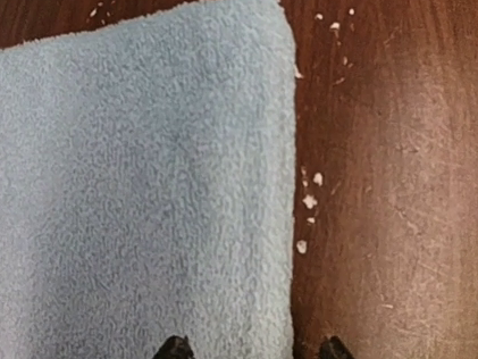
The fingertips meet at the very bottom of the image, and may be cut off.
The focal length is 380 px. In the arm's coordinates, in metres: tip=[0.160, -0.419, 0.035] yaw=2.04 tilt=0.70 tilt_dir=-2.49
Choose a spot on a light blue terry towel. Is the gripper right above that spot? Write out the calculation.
Light blue terry towel: pixel (85, 189)
Spot straight below the gripper: (262, 340)
Gap right in the picture ≈ -0.066 m
Gap up in the picture ≈ 0.050 m
Picture right, in the arm's axes = (cos(yaw), sin(yaw)) = (cos(2.04), sin(2.04)) = (-0.452, 0.892)
Picture up, in the arm's axes = (-sin(yaw), cos(yaw)) = (-0.892, -0.452)
Move = gap right × picture right + gap up × picture up = -0.066 × (-0.452, 0.892) + 0.050 × (-0.892, -0.452) = (-0.015, -0.081) m
Target = tip + move = (0.160, -0.419) + (-0.015, -0.081) = (0.145, -0.500) m
Length of the move = √((-0.015)² + (-0.081)²) = 0.082 m
Lined up (within 0.02 m)? 0.082 ≥ 0.02, so no
